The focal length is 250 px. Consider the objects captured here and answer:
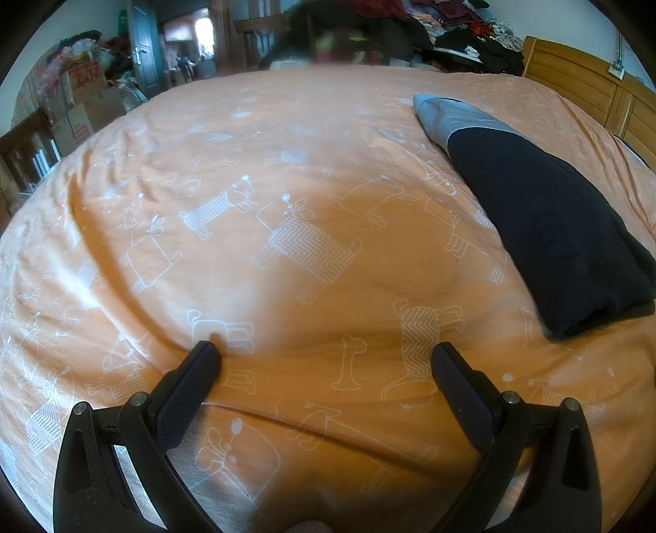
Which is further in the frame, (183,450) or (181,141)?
(181,141)

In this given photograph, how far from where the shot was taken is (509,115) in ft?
1.402

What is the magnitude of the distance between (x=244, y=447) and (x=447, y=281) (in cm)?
11.9

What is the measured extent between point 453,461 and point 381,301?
7.9 centimetres

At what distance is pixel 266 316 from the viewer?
10.9cm

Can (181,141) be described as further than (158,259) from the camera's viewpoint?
Yes

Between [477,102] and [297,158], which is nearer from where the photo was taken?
[297,158]

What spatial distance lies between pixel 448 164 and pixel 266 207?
0.640 feet

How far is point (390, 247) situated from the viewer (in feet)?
0.431

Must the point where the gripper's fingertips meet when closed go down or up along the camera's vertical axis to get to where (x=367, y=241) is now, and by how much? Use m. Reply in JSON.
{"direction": "up", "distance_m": 0.051}

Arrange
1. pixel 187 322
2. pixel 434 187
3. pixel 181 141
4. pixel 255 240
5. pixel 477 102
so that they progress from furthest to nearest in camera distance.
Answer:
pixel 477 102, pixel 181 141, pixel 434 187, pixel 255 240, pixel 187 322

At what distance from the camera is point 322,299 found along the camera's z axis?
0.372ft

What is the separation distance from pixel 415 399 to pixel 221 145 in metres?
0.274

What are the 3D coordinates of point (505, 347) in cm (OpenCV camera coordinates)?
(8.6, 3.6, 9.6)

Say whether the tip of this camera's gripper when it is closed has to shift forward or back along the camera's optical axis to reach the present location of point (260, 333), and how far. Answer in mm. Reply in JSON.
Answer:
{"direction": "back", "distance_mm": 27}

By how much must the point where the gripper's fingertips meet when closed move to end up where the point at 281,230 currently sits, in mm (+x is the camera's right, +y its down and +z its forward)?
(-25, -58, 9)

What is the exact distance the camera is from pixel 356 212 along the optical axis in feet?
0.483

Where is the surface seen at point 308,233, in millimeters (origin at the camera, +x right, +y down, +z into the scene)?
(-10, -21, 138)

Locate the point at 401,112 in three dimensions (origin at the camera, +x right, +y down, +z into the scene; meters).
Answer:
(0.120, -0.257, 0.333)

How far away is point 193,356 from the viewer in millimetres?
87

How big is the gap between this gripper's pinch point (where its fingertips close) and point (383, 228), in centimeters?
6.9

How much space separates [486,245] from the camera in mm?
136

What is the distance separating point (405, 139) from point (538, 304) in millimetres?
235

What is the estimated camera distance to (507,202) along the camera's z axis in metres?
0.149

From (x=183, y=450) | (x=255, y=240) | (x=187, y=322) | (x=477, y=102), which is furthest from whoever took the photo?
(x=477, y=102)

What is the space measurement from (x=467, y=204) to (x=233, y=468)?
0.212m

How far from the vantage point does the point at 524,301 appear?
0.110 m
